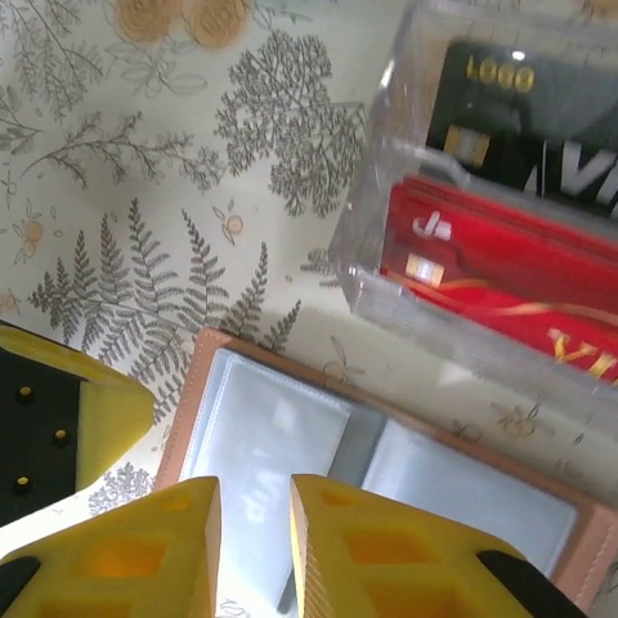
Operator: Please find the distance between the black VIP card and the gripper's fingertips. Answer in metres. Tell me briefly.
Robot: That's about 0.106m.
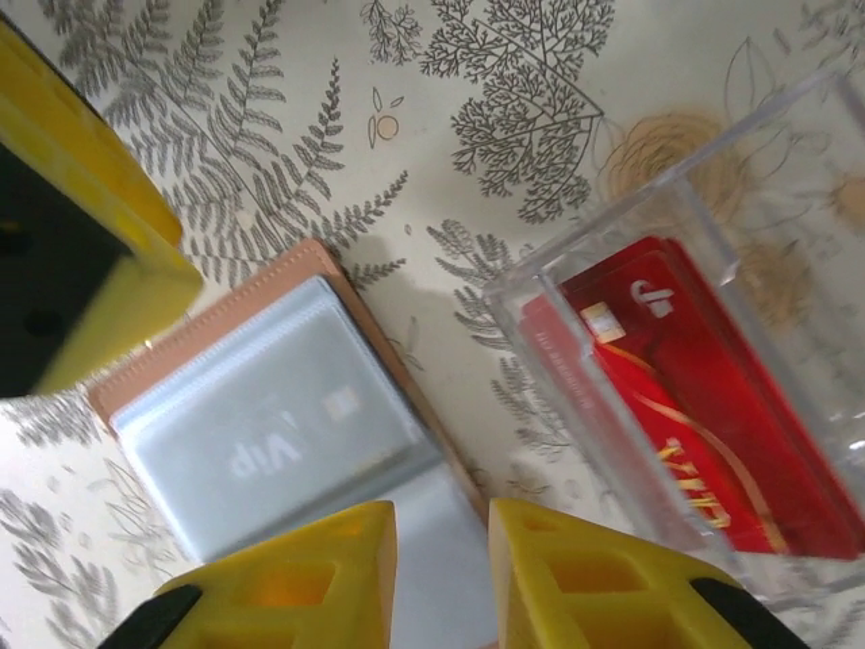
Operator: Please find the distance between the wallet seen at (x=275, y=415) and the gripper's fingertips. Answer in metres. Tell me briefly.
Robot: That's about 0.098m.
